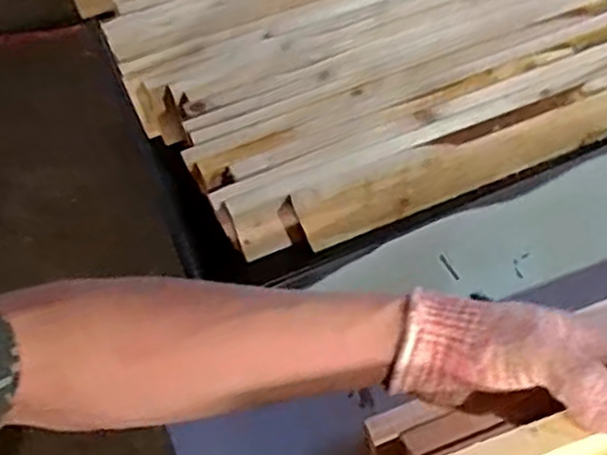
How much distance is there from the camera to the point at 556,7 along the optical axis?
0.758m

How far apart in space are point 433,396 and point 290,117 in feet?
1.178

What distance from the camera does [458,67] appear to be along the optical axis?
0.714 metres

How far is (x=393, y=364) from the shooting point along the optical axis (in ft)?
1.343

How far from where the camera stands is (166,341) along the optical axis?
0.400m

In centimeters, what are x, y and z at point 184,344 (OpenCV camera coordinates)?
(-6.2, 6.4, 40.2)

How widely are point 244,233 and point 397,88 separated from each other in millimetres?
208

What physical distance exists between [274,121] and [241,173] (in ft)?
0.224

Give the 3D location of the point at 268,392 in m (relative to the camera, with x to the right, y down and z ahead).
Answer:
(-0.018, 0.095, 0.417)

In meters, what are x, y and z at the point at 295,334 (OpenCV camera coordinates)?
(-0.003, 0.060, 0.409)

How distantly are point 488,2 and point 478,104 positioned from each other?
0.161 metres

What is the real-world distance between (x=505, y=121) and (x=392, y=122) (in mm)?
107

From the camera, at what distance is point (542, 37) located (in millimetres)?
730

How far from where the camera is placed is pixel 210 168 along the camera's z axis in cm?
67.4

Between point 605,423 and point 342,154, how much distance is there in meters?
0.375

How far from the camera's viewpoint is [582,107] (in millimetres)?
679

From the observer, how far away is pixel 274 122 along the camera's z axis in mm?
694

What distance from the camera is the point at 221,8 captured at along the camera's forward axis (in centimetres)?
81.0
